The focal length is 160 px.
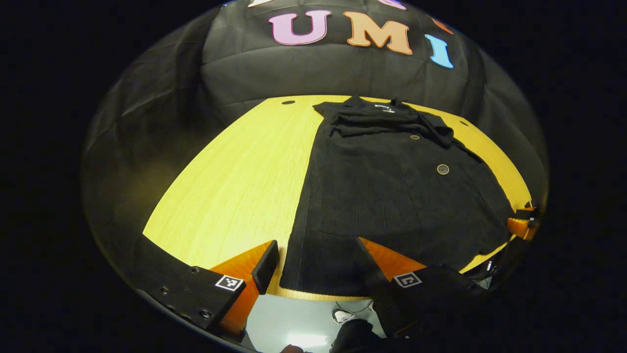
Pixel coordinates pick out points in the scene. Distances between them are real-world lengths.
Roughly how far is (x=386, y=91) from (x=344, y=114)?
1.729ft

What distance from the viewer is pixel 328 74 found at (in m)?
0.56

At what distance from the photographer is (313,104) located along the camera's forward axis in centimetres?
48.3

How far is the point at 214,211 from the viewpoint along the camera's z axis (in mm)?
164

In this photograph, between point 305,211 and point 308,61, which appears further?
point 308,61

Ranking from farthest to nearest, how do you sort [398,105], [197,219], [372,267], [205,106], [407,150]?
[205,106] > [398,105] > [407,150] > [197,219] > [372,267]

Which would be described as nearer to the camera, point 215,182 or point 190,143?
point 215,182

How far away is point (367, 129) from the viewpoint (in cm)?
28.2

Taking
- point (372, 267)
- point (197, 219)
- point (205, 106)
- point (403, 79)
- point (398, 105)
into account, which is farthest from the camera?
point (205, 106)

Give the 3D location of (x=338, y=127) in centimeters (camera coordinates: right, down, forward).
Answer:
(5.0, -11.4, 28.9)

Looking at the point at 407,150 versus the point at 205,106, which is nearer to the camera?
the point at 407,150

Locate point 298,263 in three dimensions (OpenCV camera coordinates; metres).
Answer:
(-0.014, 0.087, 0.120)

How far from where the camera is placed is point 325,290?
0.10 m

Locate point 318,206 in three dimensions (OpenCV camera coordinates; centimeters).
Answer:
(0.6, 3.4, 16.7)

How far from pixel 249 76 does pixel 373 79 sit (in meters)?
0.61

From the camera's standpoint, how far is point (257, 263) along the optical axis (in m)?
0.09

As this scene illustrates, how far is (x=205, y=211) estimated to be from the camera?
0.535 feet

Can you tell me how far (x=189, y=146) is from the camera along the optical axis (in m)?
0.54

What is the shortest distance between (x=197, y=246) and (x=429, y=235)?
0.859ft

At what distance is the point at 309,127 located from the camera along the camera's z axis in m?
0.33

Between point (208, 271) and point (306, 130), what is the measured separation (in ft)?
1.03

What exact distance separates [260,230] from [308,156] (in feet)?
0.47

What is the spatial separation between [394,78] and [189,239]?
0.92 meters
